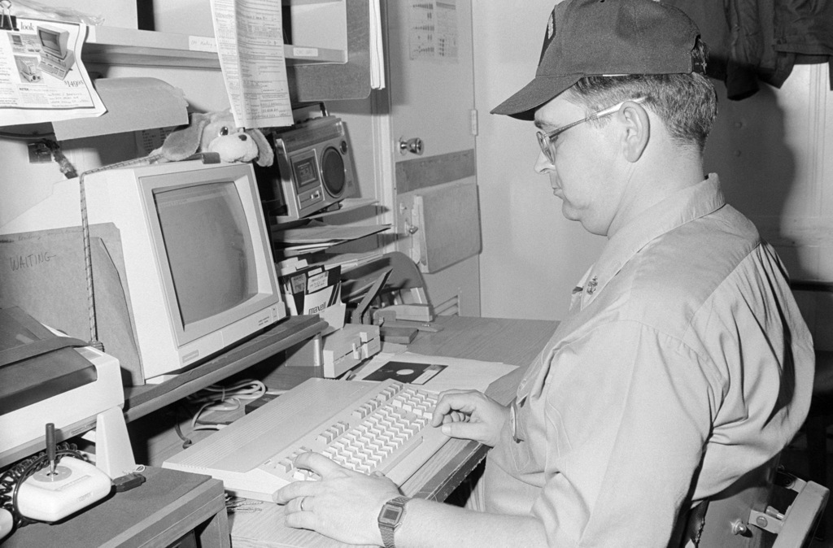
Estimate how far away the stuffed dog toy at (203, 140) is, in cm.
152.7
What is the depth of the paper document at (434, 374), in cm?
173.0
